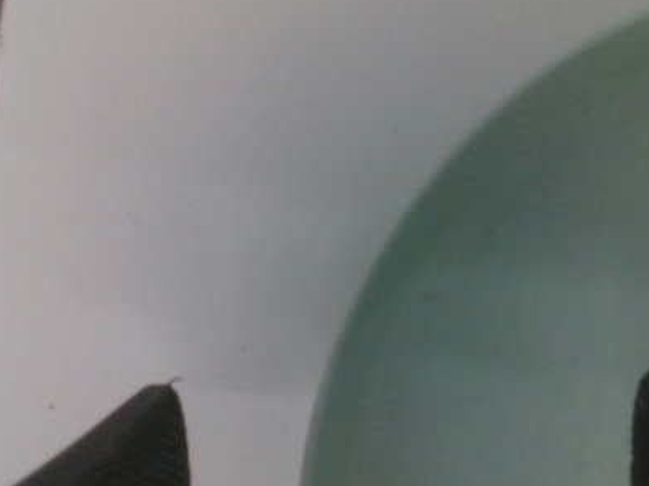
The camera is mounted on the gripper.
Can you tell how far pixel (511, 419) is from the camera?
approx. 148 mm

Distance, pixel (590, 278) to pixel (217, 17)?
approx. 94 mm

Estimate the camera's range to pixel (217, 17).
approx. 158 mm

Is pixel (281, 355) in excess of 75 mm from the lens?
yes

Judging from the image, how far is pixel (331, 237) from pixel (511, 419)?
approx. 52 mm

